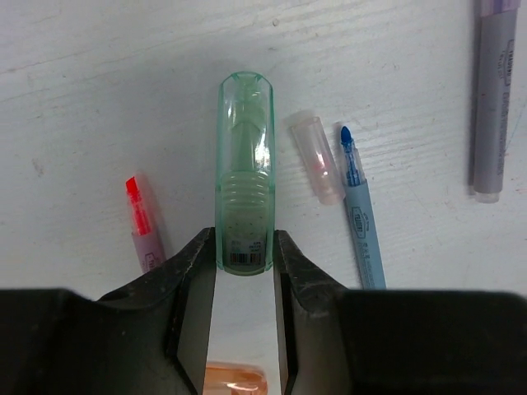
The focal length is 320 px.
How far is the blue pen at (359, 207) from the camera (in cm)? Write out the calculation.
True span ≈ 1.1 cm
Opposite edges: (348, 210), (371, 206)
Apparent span = sqrt((371 - 348)^2 + (210 - 206)^2) = 23 px
Distance from the camera = focal length * true span / apparent span = 320 * 1.1 / 23 = 15.3 cm
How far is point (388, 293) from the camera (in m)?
0.034
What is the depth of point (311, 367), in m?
0.053
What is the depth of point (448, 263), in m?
0.173
